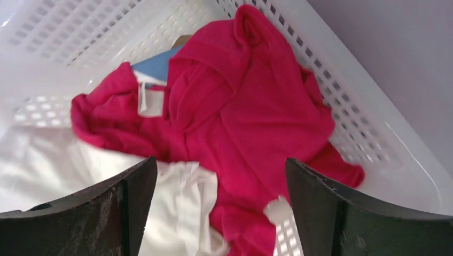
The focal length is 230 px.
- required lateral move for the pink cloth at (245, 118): Right.
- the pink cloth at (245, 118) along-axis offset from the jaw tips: 2.1 in.
